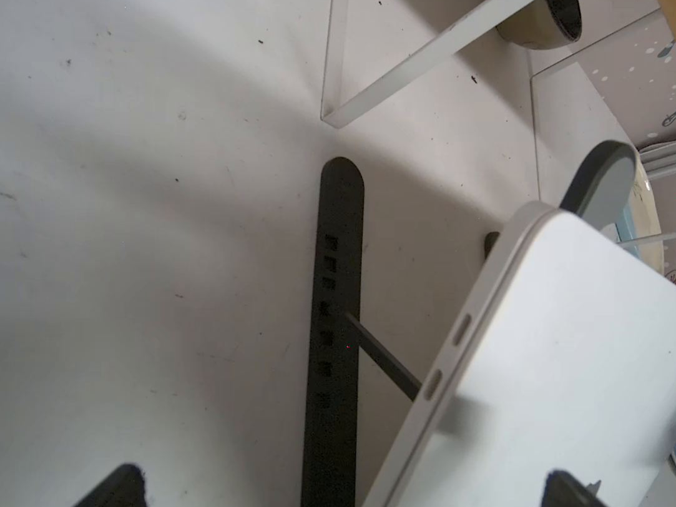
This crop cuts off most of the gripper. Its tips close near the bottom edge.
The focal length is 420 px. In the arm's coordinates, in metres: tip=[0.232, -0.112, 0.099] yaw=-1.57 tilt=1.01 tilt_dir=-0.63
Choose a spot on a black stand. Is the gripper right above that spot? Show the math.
Black stand: at (333, 335)
Where the gripper would land: (185, 444)
Gap right in the picture: about 0.066 m
Gap up in the picture: about 0.042 m
Picture right, in the arm's axes = (cos(yaw), sin(yaw)) = (cos(-1.57), sin(-1.57)) = (0.001, -1.000)
Picture up, in the arm's axes = (-sin(yaw), cos(yaw)) = (1.000, 0.001)
Move = gap right * picture right + gap up * picture up = 0.066 * (0.001, -1.000) + 0.042 * (1.000, 0.001) = (0.042, -0.066) m
Target = tip + move = (0.232, -0.112) + (0.042, -0.066) = (0.274, -0.178) m
Distance to move = sqrt(0.042^2 + (-0.066)^2) = 0.078 m
Lined up (within 0.02 m)? 0.078 >= 0.02, so no
